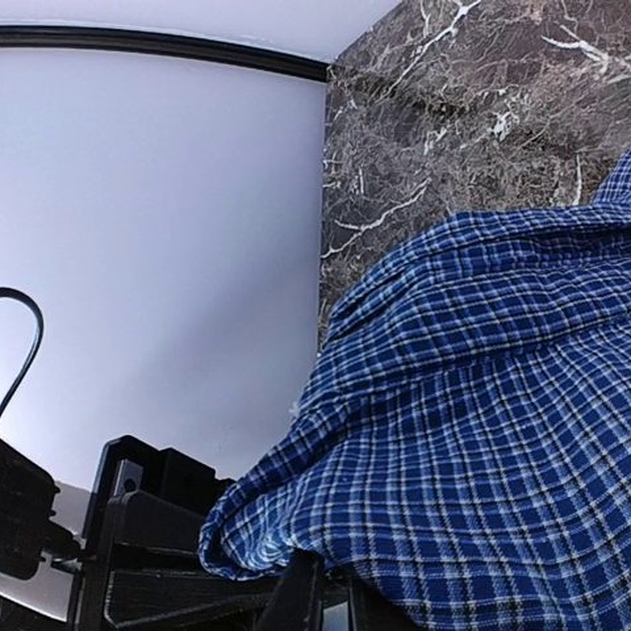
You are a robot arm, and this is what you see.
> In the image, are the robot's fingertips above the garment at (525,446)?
No
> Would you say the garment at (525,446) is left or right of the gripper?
Right
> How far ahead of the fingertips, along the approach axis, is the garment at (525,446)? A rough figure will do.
0.02 m
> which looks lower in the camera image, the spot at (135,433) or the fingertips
The fingertips
